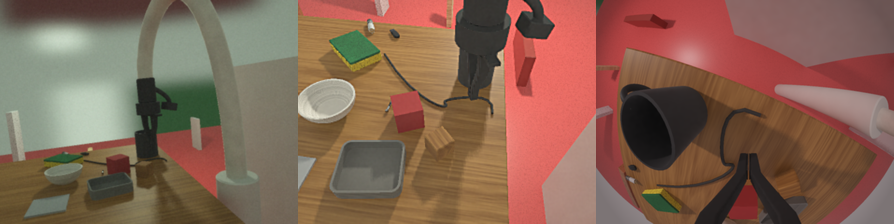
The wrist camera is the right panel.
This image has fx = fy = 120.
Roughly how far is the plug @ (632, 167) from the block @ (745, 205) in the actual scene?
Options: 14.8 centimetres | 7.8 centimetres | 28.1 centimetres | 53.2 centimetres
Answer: 28.1 centimetres
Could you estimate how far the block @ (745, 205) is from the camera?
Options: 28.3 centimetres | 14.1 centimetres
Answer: 14.1 centimetres
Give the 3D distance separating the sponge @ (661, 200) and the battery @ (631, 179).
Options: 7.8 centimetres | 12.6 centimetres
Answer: 12.6 centimetres
